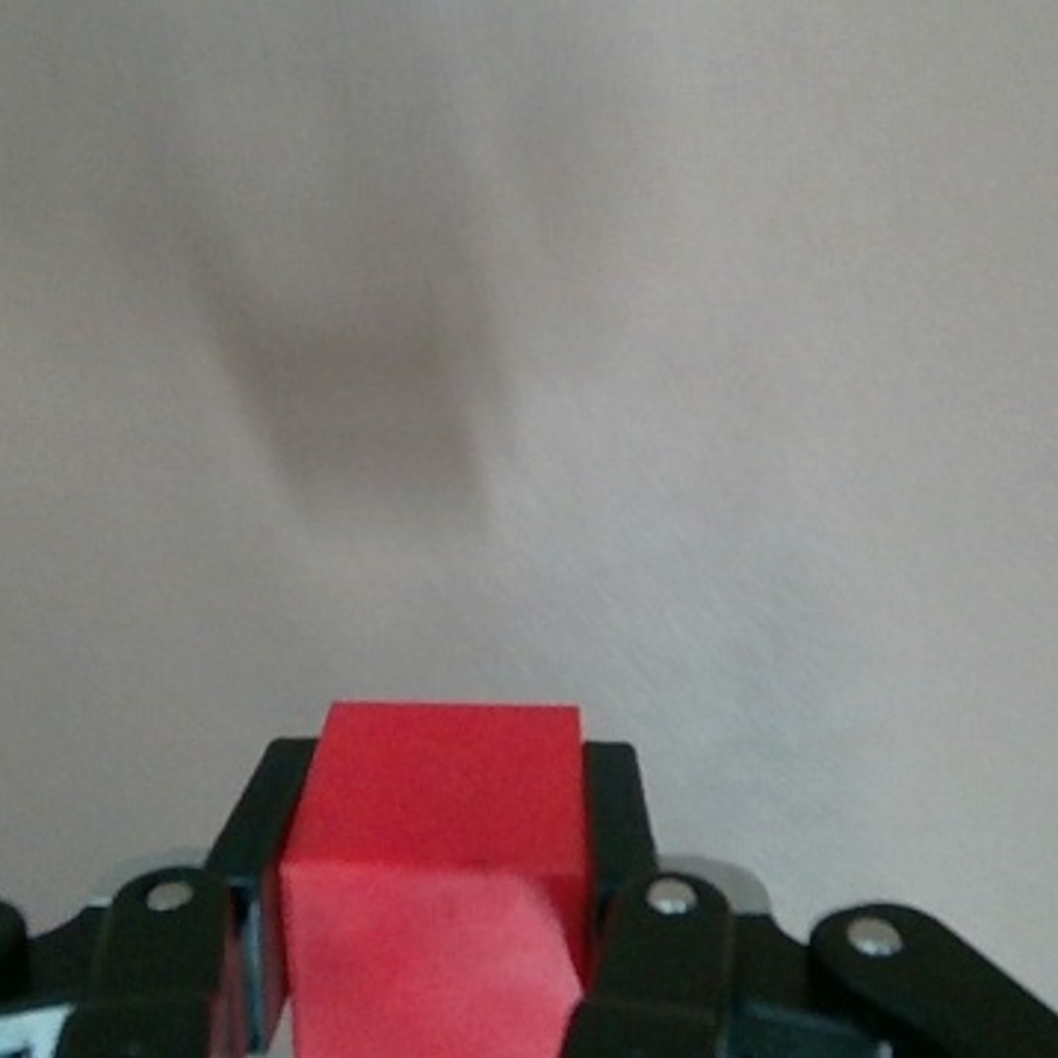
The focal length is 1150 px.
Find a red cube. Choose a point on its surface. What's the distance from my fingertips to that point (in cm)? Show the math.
Where the fingertips would meet: at (451, 856), depth ≈ 16.4 cm
Red cube: at (432, 882), depth ≈ 12.2 cm
Ahead = object depth − fingertip depth = 12.2 − 16.4 = -4.2 cm
Right of the fingertips ≈ 0.1 cm
Down from the fingertips ≈ -1.3 cm
Distance = √(ahead² + right² + down²) = √((-4.2)² + 0.1² + (-1.3)²) = 4.4 cm
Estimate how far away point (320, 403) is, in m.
0.207
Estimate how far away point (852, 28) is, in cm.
18.8
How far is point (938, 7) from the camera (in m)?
0.187
